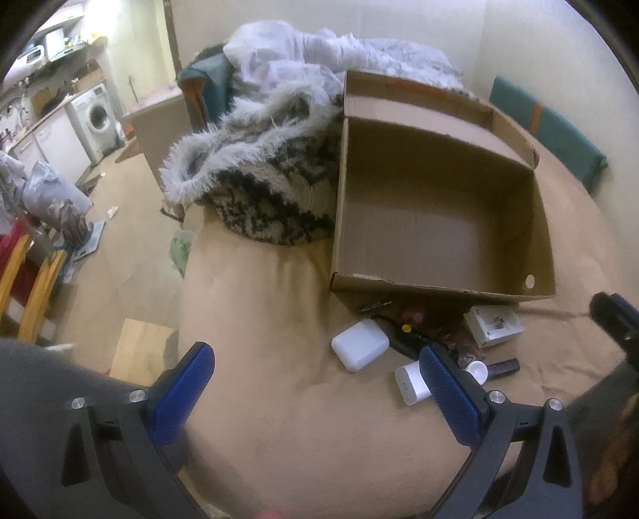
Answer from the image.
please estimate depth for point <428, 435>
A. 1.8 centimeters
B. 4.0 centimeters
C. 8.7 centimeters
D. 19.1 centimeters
D. 19.1 centimeters

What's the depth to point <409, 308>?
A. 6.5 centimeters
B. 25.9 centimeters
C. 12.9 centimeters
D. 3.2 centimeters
B. 25.9 centimeters

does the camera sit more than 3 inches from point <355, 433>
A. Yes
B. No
A. Yes

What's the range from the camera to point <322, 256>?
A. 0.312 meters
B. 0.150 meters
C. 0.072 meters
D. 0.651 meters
A. 0.312 meters

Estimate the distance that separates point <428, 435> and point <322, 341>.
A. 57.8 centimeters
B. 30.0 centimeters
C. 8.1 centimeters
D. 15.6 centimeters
D. 15.6 centimeters

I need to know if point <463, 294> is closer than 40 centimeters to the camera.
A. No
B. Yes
B. Yes

